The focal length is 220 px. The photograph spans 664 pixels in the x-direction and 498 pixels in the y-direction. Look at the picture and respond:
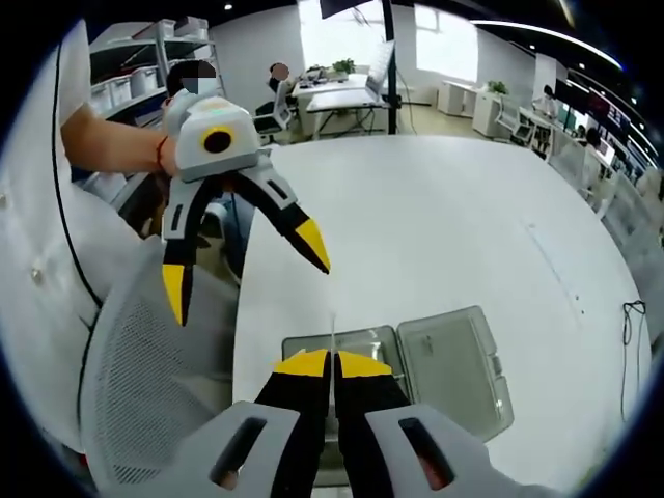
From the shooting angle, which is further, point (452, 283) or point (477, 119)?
point (477, 119)

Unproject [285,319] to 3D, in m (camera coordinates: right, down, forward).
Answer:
(-0.061, 0.084, 0.272)

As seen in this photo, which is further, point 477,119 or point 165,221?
point 477,119

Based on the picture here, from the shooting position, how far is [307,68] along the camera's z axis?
3044 millimetres

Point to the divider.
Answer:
(332, 331)

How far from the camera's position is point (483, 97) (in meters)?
2.16

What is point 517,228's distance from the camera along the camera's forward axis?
1.100 ft

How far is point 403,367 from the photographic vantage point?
186 mm

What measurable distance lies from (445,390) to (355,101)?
0.80 metres

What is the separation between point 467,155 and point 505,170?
13.8cm

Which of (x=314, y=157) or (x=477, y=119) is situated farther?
(x=477, y=119)

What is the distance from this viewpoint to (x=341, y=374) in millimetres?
84

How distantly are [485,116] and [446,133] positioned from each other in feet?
2.85

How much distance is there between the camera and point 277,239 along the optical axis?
368 millimetres

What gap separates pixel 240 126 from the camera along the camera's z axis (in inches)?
5.39

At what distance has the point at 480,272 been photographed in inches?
11.25

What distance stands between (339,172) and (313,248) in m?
0.36

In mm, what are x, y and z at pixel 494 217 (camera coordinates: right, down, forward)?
(334, -76, 361)
